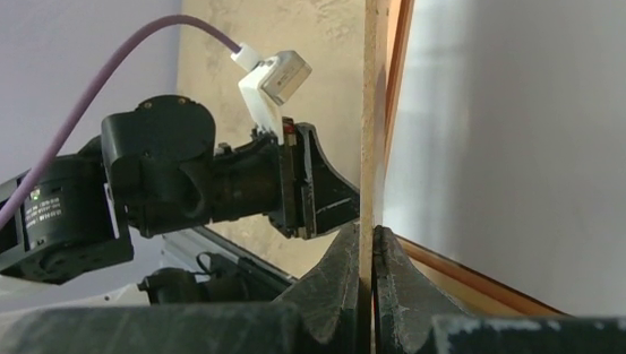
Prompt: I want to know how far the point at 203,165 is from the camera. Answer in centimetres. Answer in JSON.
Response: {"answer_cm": 34.2}

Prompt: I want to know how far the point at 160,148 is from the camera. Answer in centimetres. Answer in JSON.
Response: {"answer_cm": 32.3}

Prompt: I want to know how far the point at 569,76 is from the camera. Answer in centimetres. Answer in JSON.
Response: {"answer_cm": 33.1}

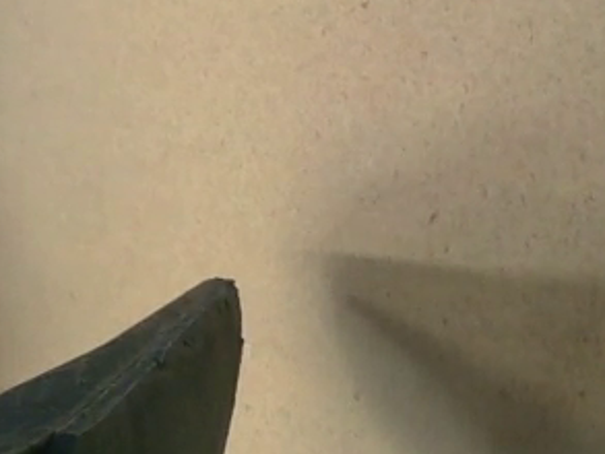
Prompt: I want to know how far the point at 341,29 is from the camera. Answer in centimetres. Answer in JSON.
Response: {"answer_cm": 15.6}

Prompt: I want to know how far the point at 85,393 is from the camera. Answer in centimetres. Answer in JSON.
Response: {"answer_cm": 9.8}

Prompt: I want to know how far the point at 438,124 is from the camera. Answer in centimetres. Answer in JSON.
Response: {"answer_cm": 14.2}

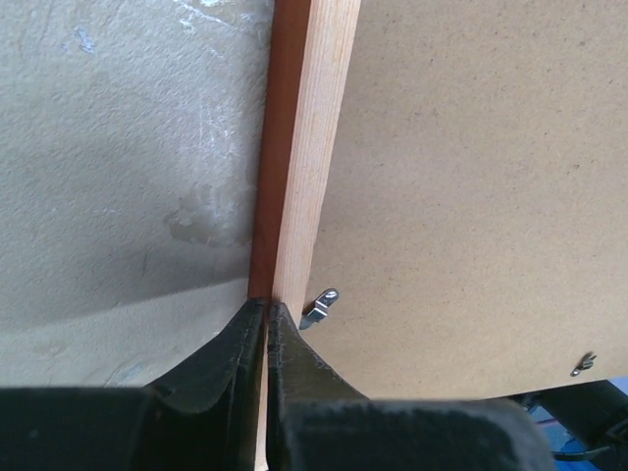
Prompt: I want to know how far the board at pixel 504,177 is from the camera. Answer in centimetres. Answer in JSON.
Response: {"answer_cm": 20.7}

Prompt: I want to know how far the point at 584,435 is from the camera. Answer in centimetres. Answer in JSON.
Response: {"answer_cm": 39.1}

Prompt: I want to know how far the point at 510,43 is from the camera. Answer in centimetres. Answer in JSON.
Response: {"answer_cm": 16.5}

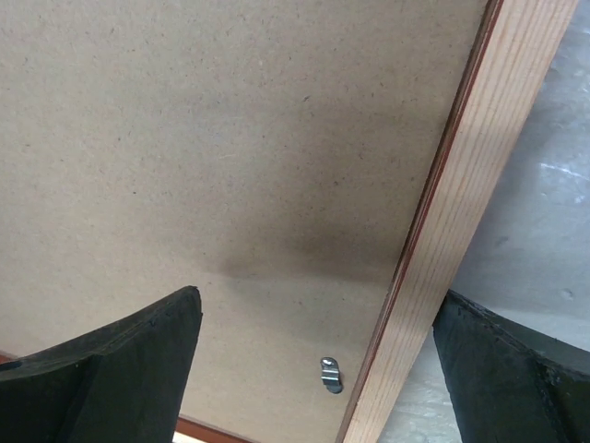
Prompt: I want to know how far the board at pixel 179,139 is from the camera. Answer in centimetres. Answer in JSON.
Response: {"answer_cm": 14.2}

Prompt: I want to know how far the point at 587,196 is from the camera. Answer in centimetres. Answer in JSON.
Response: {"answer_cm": 11.3}

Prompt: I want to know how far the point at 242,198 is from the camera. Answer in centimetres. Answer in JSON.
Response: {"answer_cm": 14.5}

